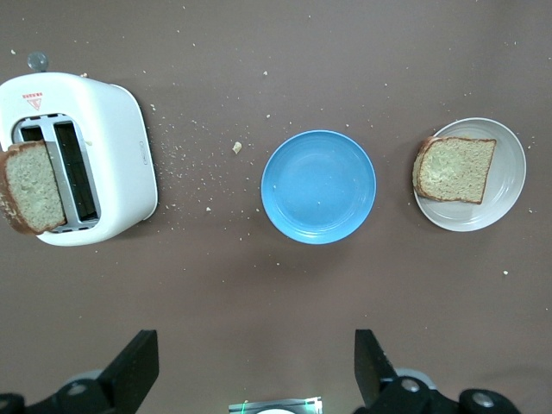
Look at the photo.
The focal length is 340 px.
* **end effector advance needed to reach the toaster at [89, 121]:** 10 in
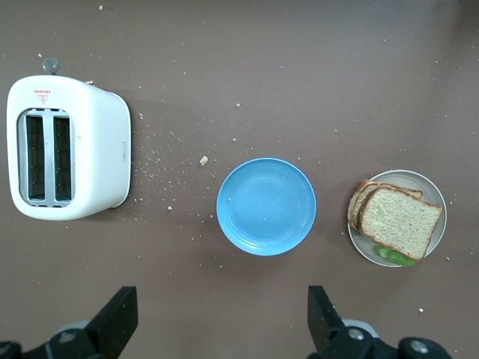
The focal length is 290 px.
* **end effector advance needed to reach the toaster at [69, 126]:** 12 in
